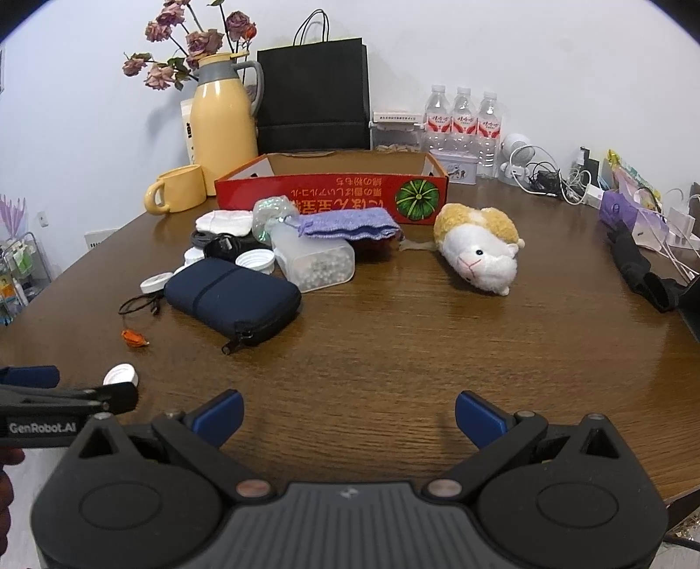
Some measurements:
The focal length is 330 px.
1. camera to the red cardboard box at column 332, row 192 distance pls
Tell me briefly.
Close to 16.2 inches.
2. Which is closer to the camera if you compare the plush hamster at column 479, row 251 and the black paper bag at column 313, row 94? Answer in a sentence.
The nearer one is the plush hamster.
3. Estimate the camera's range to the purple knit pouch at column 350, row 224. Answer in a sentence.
It's roughly 11.8 inches from the lens.
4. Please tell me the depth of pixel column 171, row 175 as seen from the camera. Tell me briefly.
About 19.9 inches from the camera.
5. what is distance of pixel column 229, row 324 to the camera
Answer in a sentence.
Pixel column 229, row 324 sits about 9.1 inches away.
